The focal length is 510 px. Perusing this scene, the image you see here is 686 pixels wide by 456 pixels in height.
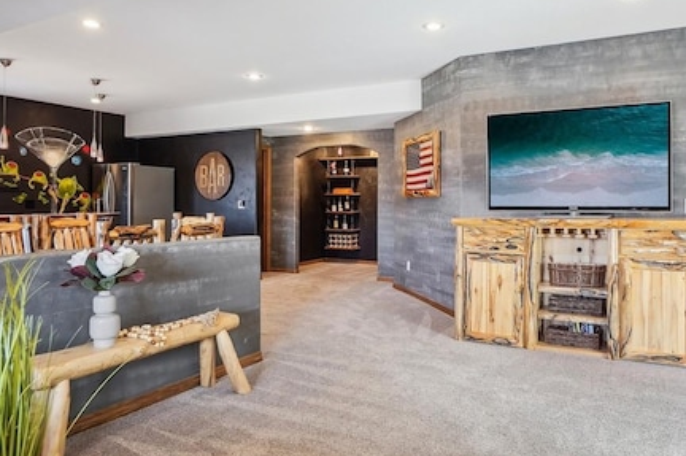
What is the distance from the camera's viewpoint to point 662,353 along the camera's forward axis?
3518mm

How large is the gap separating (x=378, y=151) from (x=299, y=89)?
5.72ft

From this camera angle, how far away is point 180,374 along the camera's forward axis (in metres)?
3.29

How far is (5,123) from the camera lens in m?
6.77

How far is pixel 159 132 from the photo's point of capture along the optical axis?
26.2ft

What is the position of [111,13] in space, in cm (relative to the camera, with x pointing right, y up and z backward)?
(-169, 159, -384)

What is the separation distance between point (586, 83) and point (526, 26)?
820 mm

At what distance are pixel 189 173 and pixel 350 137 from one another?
2.55 metres

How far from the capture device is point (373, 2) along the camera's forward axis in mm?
3516

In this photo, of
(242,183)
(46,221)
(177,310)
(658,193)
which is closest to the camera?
(177,310)

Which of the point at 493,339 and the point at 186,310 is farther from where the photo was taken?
the point at 493,339

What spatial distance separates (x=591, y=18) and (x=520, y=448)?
3.10 metres

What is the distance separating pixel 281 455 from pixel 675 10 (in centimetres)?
392

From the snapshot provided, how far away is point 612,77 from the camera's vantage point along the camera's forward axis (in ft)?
13.5

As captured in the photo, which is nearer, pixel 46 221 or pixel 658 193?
pixel 658 193

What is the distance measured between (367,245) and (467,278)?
538 cm

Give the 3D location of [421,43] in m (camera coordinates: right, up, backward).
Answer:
(0.70, 1.63, -4.41)

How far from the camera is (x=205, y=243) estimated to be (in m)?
3.48

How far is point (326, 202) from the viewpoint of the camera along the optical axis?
32.2ft

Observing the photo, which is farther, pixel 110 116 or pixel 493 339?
pixel 110 116

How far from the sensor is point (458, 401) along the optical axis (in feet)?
9.76

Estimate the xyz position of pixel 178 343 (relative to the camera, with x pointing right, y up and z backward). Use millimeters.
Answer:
(-881, -623, -2873)

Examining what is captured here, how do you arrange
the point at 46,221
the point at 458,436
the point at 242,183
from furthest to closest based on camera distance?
the point at 242,183
the point at 46,221
the point at 458,436
